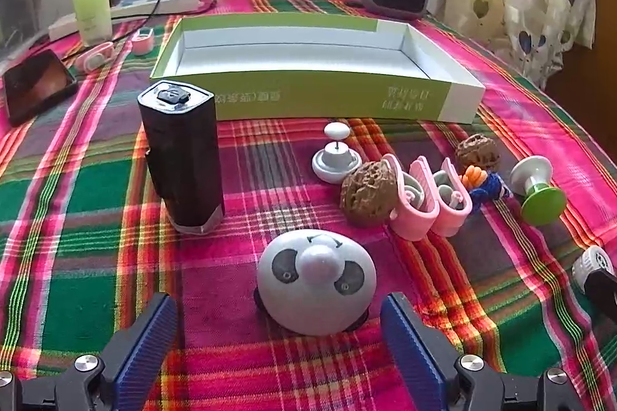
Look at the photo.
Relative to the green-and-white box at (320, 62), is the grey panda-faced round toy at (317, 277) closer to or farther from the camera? closer
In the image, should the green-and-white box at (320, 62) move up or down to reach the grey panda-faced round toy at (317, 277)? down
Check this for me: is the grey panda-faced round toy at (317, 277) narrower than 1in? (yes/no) No.
